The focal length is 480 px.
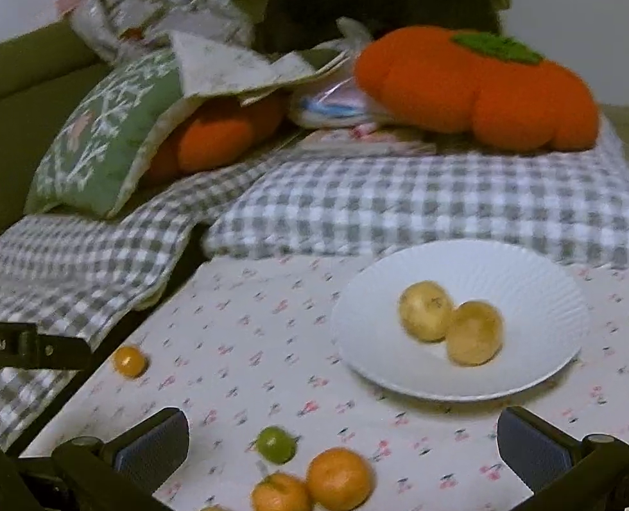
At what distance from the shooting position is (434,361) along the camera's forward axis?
37.0 cm

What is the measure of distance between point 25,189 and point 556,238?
3.127 ft

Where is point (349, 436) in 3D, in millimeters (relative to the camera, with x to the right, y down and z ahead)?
(25, 133, 335)

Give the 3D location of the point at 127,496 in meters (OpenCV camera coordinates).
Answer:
(-0.031, 0.038, 0.067)

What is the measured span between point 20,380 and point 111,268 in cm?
21.0

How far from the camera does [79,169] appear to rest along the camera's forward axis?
25.35 inches

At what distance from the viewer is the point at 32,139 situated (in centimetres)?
88.7

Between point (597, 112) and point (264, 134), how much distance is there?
0.53 m

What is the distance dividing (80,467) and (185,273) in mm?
548

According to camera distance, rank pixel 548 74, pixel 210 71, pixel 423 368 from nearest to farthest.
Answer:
pixel 423 368, pixel 548 74, pixel 210 71

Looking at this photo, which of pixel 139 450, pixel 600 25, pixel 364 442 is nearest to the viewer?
pixel 139 450

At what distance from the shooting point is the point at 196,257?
0.63 meters

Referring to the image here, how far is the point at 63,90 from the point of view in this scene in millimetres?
949

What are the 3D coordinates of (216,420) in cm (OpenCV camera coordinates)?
(-8.3, 13.6, 37.6)

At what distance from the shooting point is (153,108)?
0.66 meters

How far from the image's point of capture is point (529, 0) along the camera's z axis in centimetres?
183.6

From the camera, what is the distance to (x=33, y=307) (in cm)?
49.6

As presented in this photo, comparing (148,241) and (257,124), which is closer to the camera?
(148,241)

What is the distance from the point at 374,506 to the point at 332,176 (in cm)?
41.8

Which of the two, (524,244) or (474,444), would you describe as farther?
(524,244)

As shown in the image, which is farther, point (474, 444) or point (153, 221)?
point (153, 221)

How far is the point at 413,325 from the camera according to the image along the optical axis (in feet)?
1.25

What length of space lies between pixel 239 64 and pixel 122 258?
36.5cm
